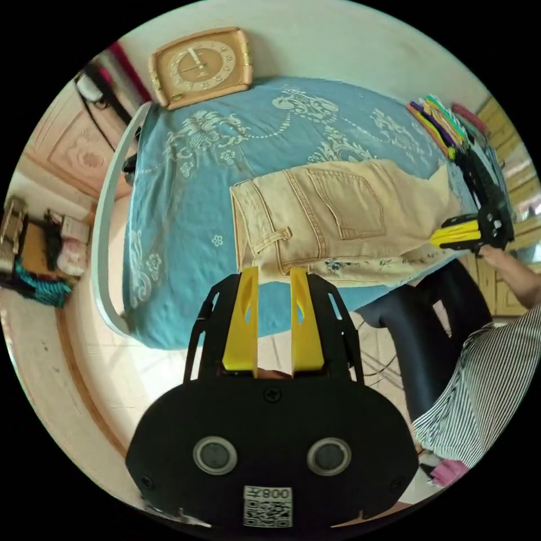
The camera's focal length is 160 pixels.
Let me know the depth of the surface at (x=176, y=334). It's 0.270 metres away.
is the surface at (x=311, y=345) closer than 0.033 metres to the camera no
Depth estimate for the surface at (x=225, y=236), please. The depth is 0.293 metres.
